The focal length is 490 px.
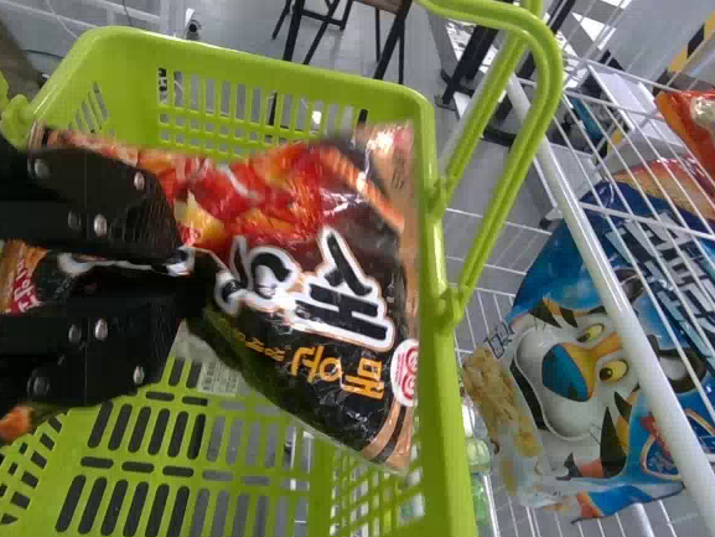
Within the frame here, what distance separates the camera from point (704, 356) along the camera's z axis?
358mm

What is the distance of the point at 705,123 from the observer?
40.6 centimetres

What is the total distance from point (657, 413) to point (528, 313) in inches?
10.86

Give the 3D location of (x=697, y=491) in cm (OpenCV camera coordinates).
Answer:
(13.6, 9.0, 19.5)

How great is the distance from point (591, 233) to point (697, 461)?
13.1 centimetres

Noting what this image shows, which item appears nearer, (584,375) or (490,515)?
(584,375)

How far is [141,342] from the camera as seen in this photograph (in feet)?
0.480

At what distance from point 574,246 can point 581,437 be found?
0.562 feet

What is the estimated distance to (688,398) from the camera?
14.05 inches

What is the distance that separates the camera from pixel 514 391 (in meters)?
0.469

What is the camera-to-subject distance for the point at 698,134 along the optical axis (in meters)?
0.417

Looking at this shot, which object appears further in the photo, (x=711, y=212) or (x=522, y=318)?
(x=522, y=318)

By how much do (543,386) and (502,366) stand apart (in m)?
0.054

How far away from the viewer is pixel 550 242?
1.642 feet

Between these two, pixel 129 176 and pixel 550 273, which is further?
pixel 550 273

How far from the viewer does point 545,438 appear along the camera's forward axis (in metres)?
0.431

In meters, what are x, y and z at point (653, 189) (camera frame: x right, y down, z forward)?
(0.259, -0.070, 0.429)
